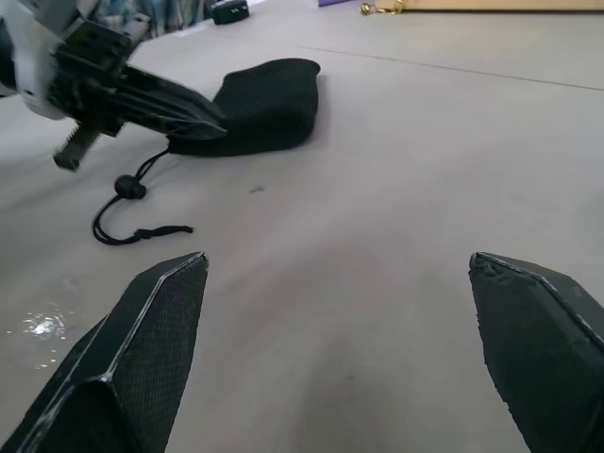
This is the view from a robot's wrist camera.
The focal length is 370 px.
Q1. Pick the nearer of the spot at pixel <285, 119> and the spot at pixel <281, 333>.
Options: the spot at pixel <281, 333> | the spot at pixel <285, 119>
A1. the spot at pixel <281, 333>

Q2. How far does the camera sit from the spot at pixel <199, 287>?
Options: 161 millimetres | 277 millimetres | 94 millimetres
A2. 94 millimetres

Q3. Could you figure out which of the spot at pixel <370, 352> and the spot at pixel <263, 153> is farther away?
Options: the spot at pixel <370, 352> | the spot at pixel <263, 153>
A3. the spot at pixel <263, 153>

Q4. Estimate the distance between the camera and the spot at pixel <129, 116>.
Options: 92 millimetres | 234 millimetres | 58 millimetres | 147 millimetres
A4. 234 millimetres

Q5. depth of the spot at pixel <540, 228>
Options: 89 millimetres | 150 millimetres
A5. 150 millimetres

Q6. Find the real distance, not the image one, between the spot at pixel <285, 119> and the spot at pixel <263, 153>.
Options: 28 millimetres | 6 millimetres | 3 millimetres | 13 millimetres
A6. 28 millimetres

